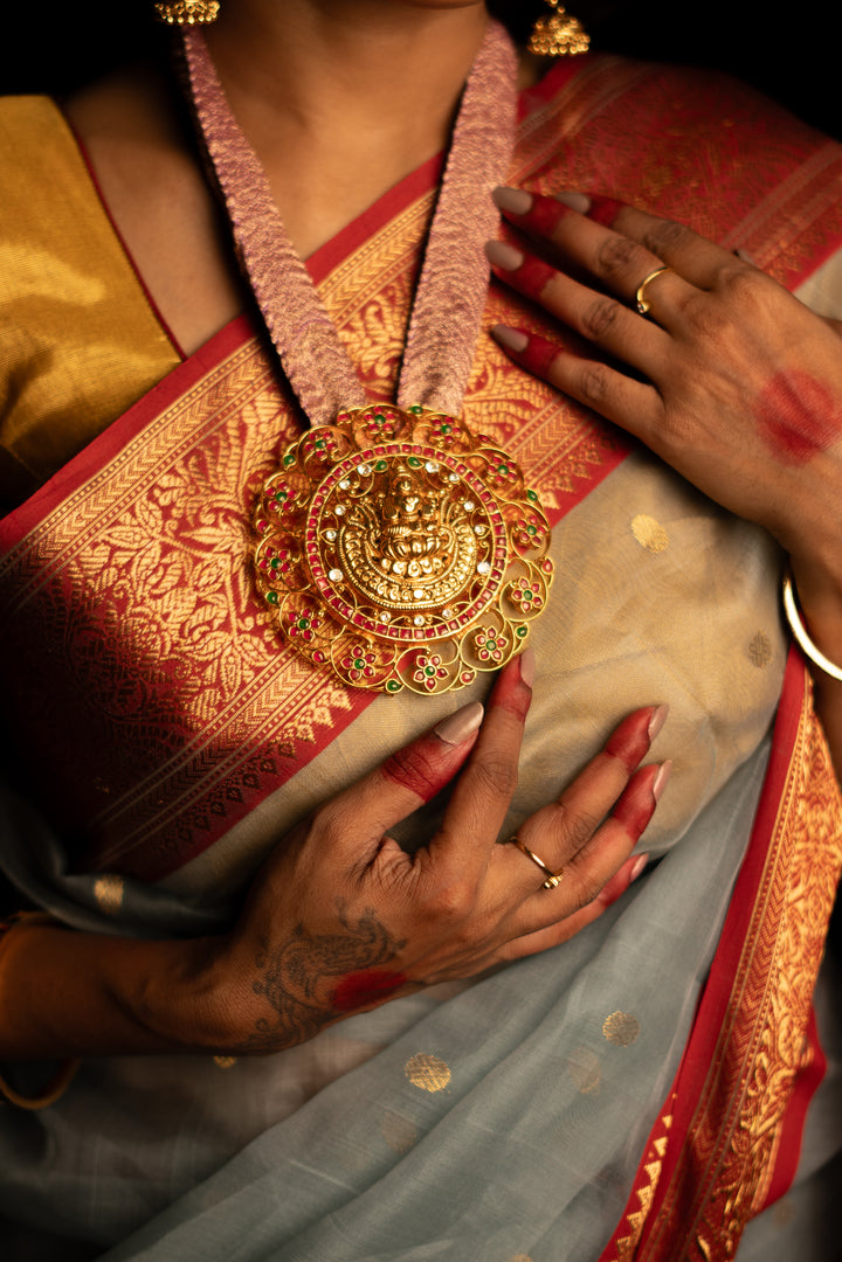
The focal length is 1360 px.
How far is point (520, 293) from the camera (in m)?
0.489
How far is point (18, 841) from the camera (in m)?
0.521
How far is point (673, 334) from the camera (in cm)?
45.7
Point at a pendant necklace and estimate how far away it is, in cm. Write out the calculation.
Pixel: (404, 471)
Edges: (197, 32), (414, 688)
Span in pixels = sqrt((414 - 197)^2 + (688 - 32)^2) = 691 px
Real span: about 22.5 cm
Distance = focal length * real span / span in pixels = 1360 * 22.5 / 691 = 44.3 cm
